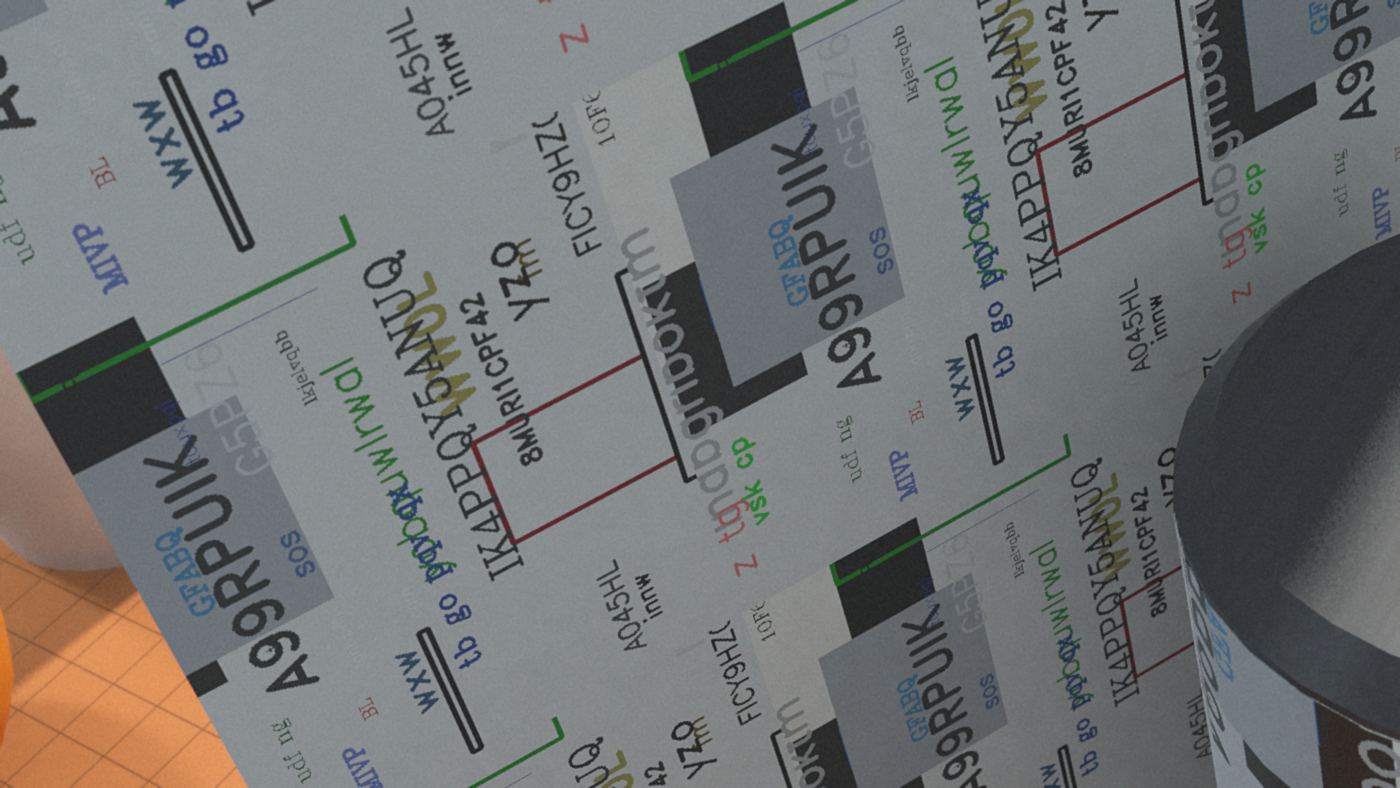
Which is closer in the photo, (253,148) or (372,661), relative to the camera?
(253,148)

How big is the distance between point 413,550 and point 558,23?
2.01 inches

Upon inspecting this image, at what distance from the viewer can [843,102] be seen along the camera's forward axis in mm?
201

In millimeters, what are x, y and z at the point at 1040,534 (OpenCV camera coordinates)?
(37, 15, 239)

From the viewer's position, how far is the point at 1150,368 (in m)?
0.23

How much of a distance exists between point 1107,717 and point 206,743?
0.561 feet

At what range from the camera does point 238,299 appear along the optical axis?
18.3cm

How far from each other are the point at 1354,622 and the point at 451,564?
0.264 ft

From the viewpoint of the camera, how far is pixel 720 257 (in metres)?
0.20

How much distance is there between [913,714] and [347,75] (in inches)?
4.09

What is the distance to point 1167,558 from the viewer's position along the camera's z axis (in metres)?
0.25

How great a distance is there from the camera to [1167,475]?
0.24 m

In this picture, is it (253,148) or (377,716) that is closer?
(253,148)

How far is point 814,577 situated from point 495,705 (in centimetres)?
3.6

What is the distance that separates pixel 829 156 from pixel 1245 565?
52 millimetres

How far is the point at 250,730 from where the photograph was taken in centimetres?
20.4

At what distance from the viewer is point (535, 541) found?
209 millimetres

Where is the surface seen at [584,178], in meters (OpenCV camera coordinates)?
(-0.010, -0.019, 0.192)

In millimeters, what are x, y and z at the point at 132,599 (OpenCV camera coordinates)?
(-104, 38, 404)

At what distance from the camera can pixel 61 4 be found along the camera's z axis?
0.540 feet
